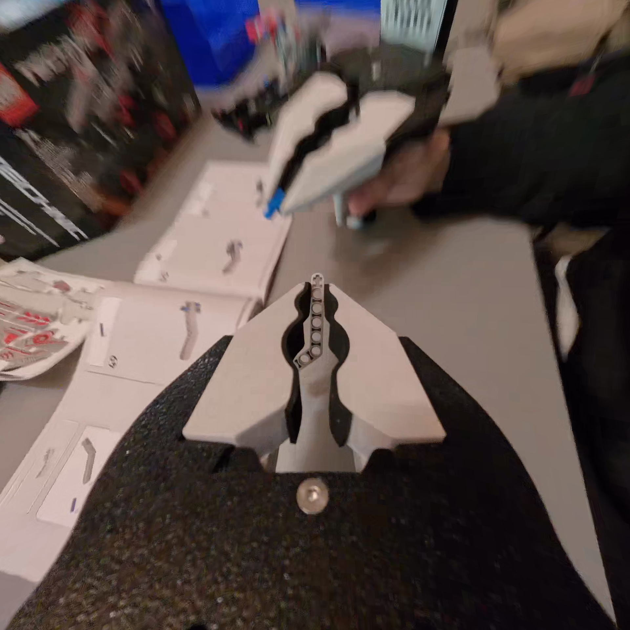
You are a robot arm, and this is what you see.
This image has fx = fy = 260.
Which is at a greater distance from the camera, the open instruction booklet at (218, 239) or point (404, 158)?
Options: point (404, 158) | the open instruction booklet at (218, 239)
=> the open instruction booklet at (218, 239)
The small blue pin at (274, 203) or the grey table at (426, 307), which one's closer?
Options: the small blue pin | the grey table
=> the small blue pin
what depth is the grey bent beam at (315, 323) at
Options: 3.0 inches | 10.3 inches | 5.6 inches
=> 5.6 inches
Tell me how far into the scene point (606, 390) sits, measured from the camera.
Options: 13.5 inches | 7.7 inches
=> 7.7 inches
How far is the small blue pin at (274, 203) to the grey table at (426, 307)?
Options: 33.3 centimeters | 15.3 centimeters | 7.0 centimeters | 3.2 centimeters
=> 15.3 centimeters
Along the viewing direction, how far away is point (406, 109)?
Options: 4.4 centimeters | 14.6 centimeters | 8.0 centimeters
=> 14.6 centimeters
